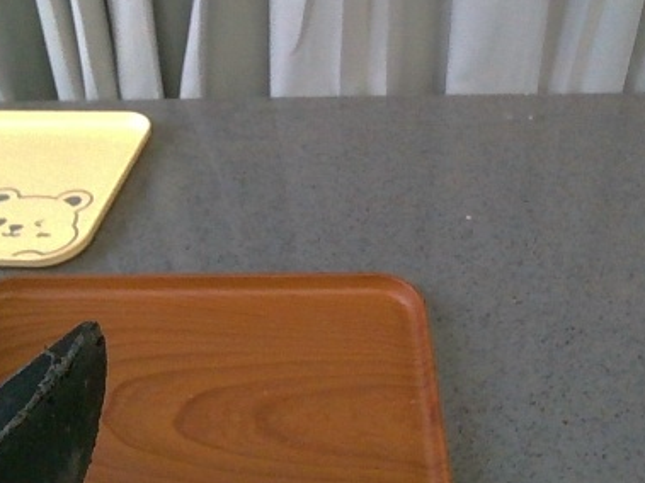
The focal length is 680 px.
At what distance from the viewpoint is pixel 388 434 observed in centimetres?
37.1

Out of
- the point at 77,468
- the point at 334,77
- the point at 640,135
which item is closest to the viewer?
the point at 77,468

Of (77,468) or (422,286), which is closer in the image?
(77,468)

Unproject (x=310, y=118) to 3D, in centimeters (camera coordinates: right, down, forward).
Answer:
(-1.2, -12.2, 66.2)

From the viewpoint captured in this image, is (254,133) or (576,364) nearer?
(576,364)

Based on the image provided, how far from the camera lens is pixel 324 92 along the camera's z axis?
2.263ft

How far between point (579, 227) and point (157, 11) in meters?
0.444

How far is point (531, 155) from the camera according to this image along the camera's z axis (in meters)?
0.598

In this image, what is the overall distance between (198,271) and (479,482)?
0.780 feet

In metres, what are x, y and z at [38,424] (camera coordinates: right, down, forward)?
(-0.033, 0.021, 0.081)

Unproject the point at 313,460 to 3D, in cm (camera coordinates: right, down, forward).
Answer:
(-0.4, 11.3, 36.0)

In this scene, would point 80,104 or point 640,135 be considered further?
point 80,104

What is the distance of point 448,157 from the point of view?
0.599 meters

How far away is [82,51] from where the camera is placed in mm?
674

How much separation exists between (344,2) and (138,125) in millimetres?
227

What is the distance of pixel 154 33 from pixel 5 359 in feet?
1.230

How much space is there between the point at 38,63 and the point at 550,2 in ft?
1.721

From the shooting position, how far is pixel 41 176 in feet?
1.933

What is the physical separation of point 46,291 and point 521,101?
48.1 centimetres

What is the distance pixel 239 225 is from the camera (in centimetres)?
52.6

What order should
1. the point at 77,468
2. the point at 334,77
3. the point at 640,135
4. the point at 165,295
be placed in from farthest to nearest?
1. the point at 334,77
2. the point at 640,135
3. the point at 165,295
4. the point at 77,468

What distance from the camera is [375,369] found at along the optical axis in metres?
0.407

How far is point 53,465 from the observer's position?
85mm
